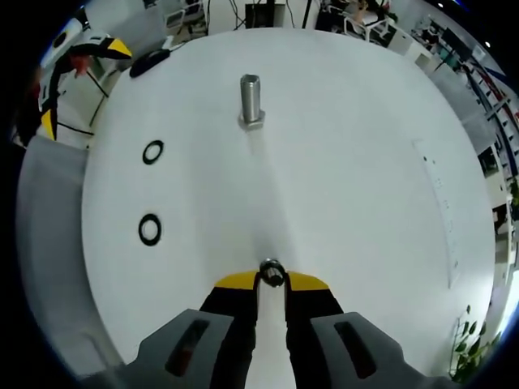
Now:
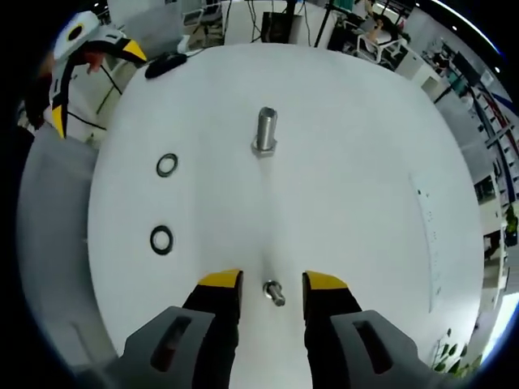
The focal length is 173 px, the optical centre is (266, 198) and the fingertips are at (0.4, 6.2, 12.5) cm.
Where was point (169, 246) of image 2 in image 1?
[158, 235]
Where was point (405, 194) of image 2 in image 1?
[410, 163]
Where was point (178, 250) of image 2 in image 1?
[168, 238]
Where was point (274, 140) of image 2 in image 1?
[261, 111]
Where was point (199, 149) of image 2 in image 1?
[184, 132]
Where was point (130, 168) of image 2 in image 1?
[118, 162]
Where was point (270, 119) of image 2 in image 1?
[252, 84]
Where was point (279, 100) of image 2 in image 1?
[266, 77]
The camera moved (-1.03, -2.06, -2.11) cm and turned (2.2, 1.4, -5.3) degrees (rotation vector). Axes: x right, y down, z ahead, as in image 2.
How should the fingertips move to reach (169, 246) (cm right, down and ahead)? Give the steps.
In image 1: (158, 235)
Lens distortion: too large to triangulate
Depth by eye ≈ 17.0 cm
Right of the camera ≈ -11.0 cm
Down from the camera ≈ 5.5 cm
From the fingertips = (right, down, depth) − fingertips = (-11.0, 5.5, 17.0) − (0.4, 6.2, 12.5) = (-11.4, -0.7, 4.5) cm
Would closing now pinch that exact spot? no
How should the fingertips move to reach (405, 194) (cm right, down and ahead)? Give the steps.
In image 1: (410, 163)
Lens distortion: too large to triangulate
Depth by eye ≈ 22.5 cm
Right of the camera ≈ 24.1 cm
Down from the camera ≈ -0.6 cm
From the fingertips = (right, down, depth) − fingertips = (24.1, -0.6, 22.5) − (0.4, 6.2, 12.5) = (23.7, -6.8, 10.0) cm
Would closing now pinch that exact spot? no
